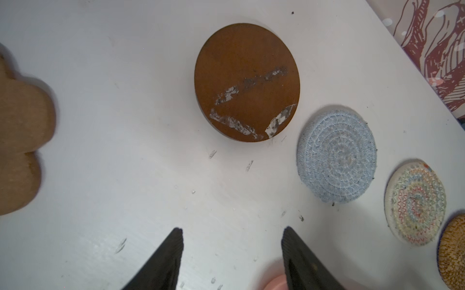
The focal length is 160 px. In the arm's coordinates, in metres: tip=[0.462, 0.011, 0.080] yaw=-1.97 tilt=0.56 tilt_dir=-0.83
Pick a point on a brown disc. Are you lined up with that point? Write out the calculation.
Brown disc: at (246, 76)
Spot straight below the gripper: (212, 199)
Offset right in the image ≈ 0.032 m
Offset up in the image ≈ 0.114 m
Image right, in the arm's axes = (cos(yaw), sin(yaw)) = (cos(-1.97), sin(-1.97)) = (-0.389, -0.921)
Image up, in the arm's axes = (-sin(yaw), cos(yaw)) = (0.921, -0.389)
Move = offset right × image right + offset up × image up = 0.032 × (-0.389, -0.921) + 0.114 × (0.921, -0.389) = (0.093, -0.074) m
Target = tip + move = (0.462, 0.011) + (0.093, -0.074) = (0.555, -0.063) m
Length of the move = √(0.093² + (-0.074)²) = 0.119 m
Lined up (within 0.02 m)? 0.119 ≥ 0.02, so no
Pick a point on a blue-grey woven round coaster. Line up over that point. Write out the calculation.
Blue-grey woven round coaster: at (336, 147)
Spot straight below the gripper: (212, 199)
Offset right in the image ≈ 0.144 m
Offset up in the image ≈ 0.048 m
Image right, in the arm's axes = (cos(yaw), sin(yaw)) = (cos(-1.97), sin(-1.97)) = (-0.389, -0.921)
Image up, in the arm's axes = (-sin(yaw), cos(yaw)) = (0.921, -0.389)
Move = offset right × image right + offset up × image up = 0.144 × (-0.389, -0.921) + 0.048 × (0.921, -0.389) = (-0.012, -0.151) m
Target = tip + move = (0.462, 0.011) + (-0.012, -0.151) = (0.450, -0.140) m
Length of the move = √((-0.012)² + (-0.151)²) = 0.151 m
Lined up before the move (within 0.02 m)? 0.151 ≥ 0.02, so no
